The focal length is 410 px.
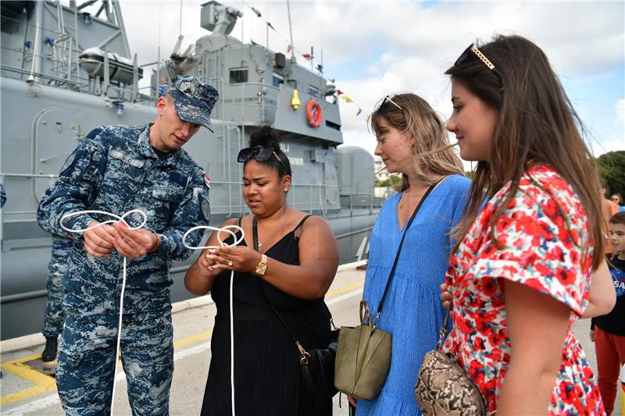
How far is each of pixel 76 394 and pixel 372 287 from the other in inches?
53.8

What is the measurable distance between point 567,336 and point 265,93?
31.6 feet

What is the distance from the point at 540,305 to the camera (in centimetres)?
80

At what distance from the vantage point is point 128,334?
1.88 m

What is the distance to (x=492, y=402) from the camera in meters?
0.97

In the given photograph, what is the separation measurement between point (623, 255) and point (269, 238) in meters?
2.43

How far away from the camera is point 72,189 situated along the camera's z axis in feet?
5.90

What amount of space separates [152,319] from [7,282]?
387cm

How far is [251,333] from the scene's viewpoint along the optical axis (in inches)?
68.2

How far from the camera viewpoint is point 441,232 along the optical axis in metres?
1.44

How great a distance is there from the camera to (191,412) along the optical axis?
9.27 feet

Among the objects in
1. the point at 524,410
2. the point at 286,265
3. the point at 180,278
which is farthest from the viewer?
the point at 180,278

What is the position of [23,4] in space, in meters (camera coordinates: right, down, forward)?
(-6.43, -4.53, 9.04)

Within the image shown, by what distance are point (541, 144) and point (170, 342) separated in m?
1.85

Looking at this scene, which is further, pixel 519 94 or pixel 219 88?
pixel 219 88

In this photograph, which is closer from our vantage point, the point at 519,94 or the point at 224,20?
the point at 519,94

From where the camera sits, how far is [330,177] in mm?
13070

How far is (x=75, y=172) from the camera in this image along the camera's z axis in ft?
5.97

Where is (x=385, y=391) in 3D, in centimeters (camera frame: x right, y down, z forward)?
(25, 64, 142)

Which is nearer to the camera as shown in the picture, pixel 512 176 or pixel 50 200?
pixel 512 176

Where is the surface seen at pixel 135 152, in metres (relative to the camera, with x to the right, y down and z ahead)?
(-0.85, -0.27, 1.95)

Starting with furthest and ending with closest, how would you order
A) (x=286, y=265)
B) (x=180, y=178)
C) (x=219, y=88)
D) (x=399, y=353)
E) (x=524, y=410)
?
(x=219, y=88) > (x=180, y=178) > (x=286, y=265) > (x=399, y=353) > (x=524, y=410)

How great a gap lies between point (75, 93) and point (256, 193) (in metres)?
6.23
